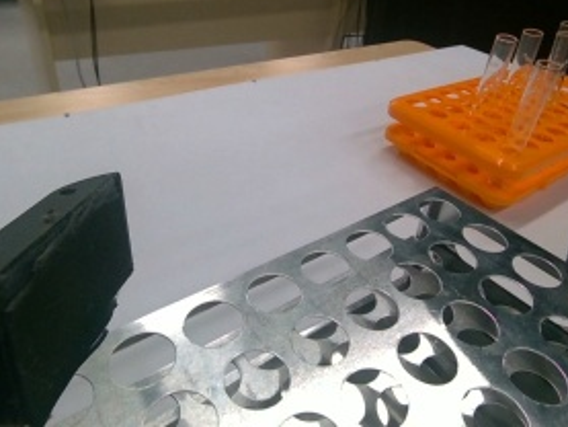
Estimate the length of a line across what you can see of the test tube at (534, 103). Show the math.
Real size ≈ 6.0 cm
Edge pixels: (516, 146), (552, 63)
Size in the image = √((552 - 516)² + (146 - 63)²) = 90 px
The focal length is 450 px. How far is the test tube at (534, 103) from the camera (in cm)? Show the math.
Distance = focal length × real size / size in the image = 450 × 6.0 / 90 = 30.0 cm
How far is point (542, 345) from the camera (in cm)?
14.2
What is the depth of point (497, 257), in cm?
17.6
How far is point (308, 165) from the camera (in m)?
0.366
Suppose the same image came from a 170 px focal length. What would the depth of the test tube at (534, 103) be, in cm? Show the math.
Distance = focal length × real size / size in the image = 170 × 6.0 / 90 = 11.3 cm
